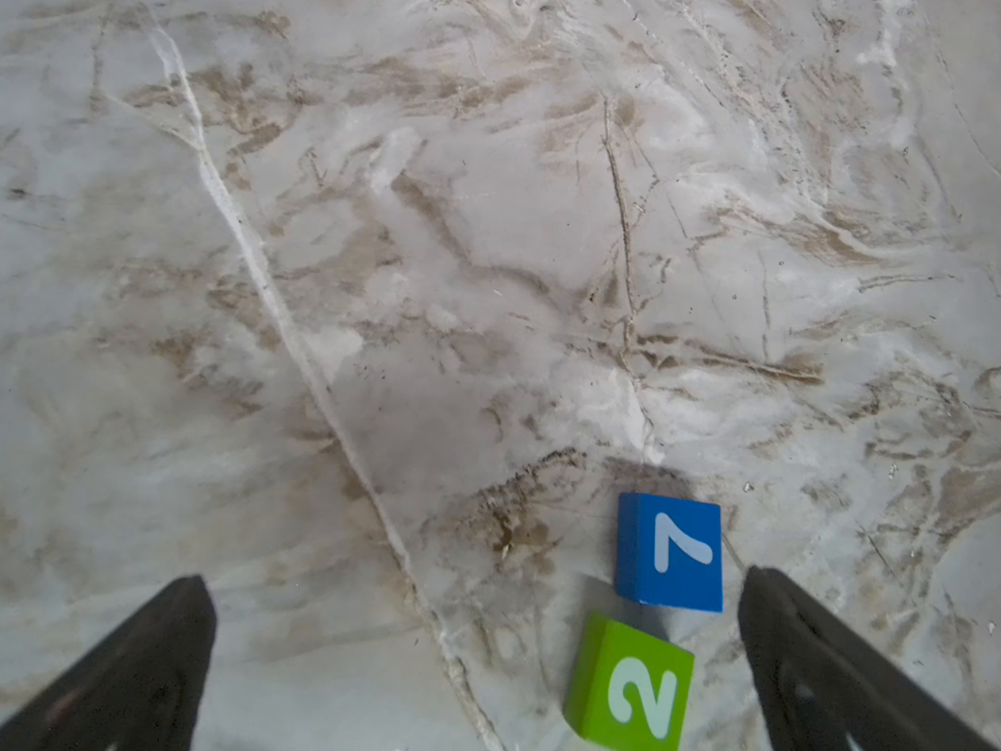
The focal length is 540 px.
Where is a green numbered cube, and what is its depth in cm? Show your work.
Location: (625, 707)
Opposite edges: (574, 674), (686, 704)
Apparent size = √((686 − 574)² + (704 − 674)²) = 116 px
Actual size ≈ 3.3 cm
Distance = focal length × actual size / apparent size = 540 × 3.3 / 116 = 15.4 cm
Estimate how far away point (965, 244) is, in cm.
25.1
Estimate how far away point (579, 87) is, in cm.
23.4
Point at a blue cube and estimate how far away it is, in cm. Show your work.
Location: (667, 529)
Opposite edges: (617, 550), (721, 554)
Apparent size = √((721 − 617)² + (554 − 550)²) = 104 px
Actual size ≈ 3.3 cm
Distance = focal length × actual size / apparent size = 540 × 3.3 / 104 = 17.1 cm
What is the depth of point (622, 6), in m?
0.25
